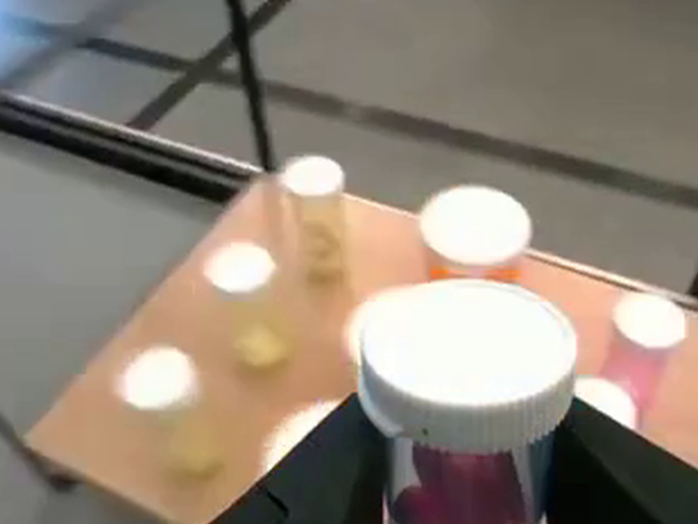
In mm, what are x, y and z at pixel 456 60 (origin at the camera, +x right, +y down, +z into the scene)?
(306, -561, 2081)

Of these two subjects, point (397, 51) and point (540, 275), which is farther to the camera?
point (397, 51)

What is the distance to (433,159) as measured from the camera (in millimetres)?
1790

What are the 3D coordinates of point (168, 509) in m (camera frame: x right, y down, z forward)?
(-0.072, 0.100, 0.298)

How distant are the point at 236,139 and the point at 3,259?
1478mm

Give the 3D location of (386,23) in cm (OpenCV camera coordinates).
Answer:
(11.8, -70.6, 224.4)

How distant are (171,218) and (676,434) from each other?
32.4cm

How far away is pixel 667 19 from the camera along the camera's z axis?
215.0 centimetres

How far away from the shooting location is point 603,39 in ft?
6.884

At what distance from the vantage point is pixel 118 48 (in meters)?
2.272

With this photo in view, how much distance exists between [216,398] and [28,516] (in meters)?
0.108

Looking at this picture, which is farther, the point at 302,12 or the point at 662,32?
the point at 302,12

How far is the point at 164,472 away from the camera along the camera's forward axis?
30.9 centimetres

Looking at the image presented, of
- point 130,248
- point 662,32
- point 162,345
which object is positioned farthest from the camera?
point 662,32

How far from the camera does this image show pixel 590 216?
161.5 centimetres

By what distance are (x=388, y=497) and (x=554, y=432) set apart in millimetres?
23

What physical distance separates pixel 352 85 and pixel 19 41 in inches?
41.61

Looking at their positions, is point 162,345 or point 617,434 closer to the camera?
point 617,434

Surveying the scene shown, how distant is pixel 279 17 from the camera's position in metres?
2.324

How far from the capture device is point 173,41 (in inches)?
89.02

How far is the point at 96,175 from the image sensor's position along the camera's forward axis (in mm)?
513

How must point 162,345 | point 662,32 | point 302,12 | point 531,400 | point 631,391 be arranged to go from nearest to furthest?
point 531,400, point 631,391, point 162,345, point 662,32, point 302,12

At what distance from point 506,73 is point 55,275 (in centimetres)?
175.8
